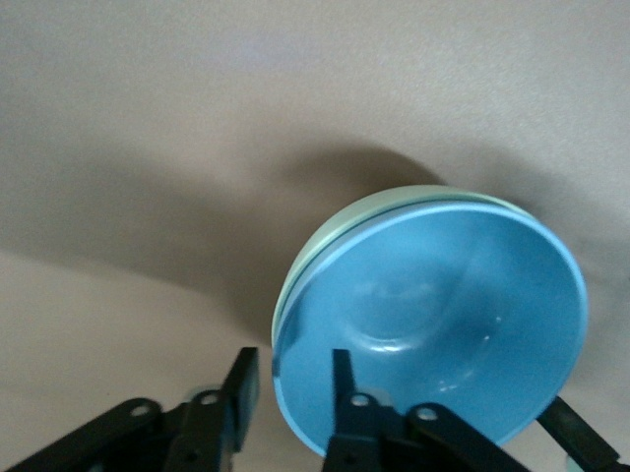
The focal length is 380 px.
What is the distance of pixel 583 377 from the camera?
0.863ft

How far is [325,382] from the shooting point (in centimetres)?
18.9

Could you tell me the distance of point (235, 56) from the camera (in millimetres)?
163

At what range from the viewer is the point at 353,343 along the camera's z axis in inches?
8.14

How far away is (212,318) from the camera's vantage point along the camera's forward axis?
22.0cm

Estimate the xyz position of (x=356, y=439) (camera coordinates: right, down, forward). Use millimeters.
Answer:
(10, 50, 95)

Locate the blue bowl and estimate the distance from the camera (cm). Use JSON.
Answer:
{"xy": [444, 324], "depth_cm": 20.4}

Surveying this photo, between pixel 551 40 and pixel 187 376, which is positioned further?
pixel 187 376

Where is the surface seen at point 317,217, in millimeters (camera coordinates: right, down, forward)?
(0, -12, 198)

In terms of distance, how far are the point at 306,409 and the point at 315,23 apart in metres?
0.167

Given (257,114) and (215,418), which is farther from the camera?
(257,114)

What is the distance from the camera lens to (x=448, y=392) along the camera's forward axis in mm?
192

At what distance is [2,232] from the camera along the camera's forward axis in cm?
18.9

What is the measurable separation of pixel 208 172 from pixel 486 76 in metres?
0.137

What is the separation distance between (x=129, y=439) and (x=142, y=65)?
14.3 centimetres

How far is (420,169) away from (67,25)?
6.52 inches

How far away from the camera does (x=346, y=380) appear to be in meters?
0.134

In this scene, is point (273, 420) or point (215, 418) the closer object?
point (215, 418)
